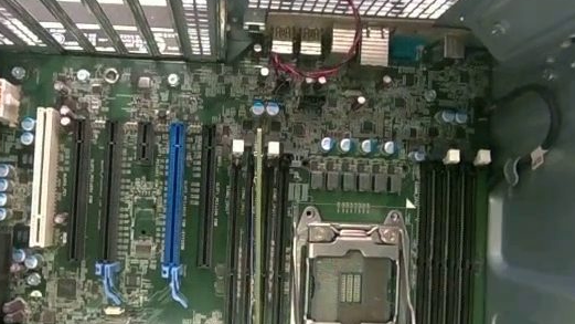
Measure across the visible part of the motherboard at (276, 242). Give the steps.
Real span ≈ 30.5 cm
Edges: (15, 245), (484, 240)
Apparent span = sqrt((484 - 15)^2 + (245 - 240)^2) = 469 px
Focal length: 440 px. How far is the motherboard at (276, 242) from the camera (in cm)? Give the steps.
Distance from the camera = focal length * real span / apparent span = 440 * 30.5 / 469 = 28.6 cm
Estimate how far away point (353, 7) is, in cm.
23.3
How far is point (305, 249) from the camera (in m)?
0.28
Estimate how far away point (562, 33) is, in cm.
20.0
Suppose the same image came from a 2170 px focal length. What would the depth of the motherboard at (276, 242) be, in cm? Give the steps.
Distance from the camera = focal length * real span / apparent span = 2170 * 30.5 / 469 = 141.1 cm
